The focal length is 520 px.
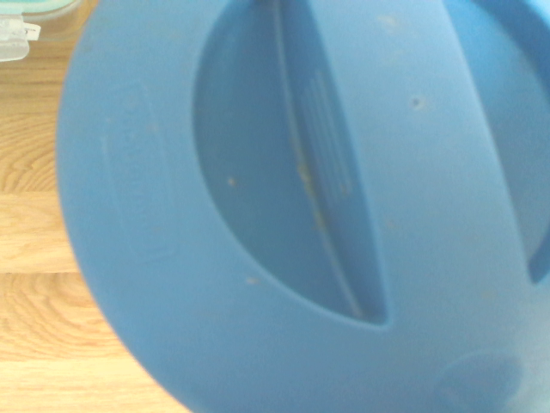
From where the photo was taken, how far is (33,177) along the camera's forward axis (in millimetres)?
331

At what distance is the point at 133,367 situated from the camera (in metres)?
0.32

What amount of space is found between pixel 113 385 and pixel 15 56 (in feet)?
0.66

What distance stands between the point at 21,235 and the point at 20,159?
4.9cm

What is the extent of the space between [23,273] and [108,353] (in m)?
0.07

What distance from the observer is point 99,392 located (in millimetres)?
310

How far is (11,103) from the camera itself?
33.9 cm

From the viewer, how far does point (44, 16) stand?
0.32m

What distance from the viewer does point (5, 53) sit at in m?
0.31

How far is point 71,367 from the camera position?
31.0 centimetres

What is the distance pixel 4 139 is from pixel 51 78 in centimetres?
5.0

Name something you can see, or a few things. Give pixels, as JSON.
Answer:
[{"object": "blue lid", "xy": [284, 206]}]

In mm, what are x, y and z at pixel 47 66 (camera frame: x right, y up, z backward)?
(-151, 89, -348)

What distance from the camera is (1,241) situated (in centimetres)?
31.9

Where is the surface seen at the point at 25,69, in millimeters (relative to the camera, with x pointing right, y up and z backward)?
(-164, 87, -345)
